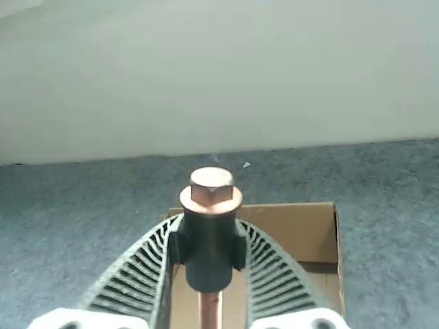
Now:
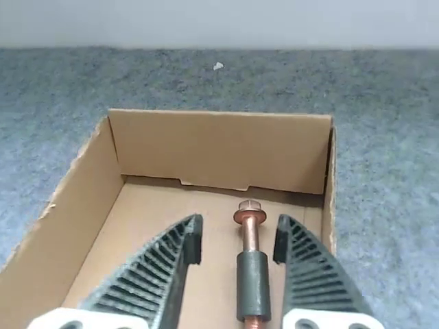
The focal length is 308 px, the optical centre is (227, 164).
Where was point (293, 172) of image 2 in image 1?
[312, 245]
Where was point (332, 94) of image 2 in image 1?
[339, 181]
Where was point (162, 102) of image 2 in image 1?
hidden
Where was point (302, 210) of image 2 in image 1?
[324, 277]
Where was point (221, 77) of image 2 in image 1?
[250, 173]
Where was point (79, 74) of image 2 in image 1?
[139, 178]
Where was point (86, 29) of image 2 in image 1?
[143, 144]
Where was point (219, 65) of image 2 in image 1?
[247, 164]
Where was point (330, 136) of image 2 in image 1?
[335, 217]
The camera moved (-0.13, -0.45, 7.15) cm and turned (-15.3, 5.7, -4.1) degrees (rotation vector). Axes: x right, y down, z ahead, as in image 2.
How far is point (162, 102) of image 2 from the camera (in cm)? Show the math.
Match in image 1: hidden, so can't triangulate
Estimated depth ≈ 29.9 cm
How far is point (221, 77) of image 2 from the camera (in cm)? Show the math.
Match in image 1: (250, 173)
Lens distortion: small
With the camera's turn undone = (250, 173) rotated by (15.3, -5.7, 4.1) degrees = (222, 90)
Disparity in y = 90 - 77 = 13 px
Pixels from centre = 90 - 164 = -74 px
Depth = (focal length · move down - pixels from centre · move ahead) / disparity = (308 · (-0.45) - (-74) · 7.15) / 13 = (-138.6 - (-529.1)) / 13 = 390.5 / 13 = 30.0 cm
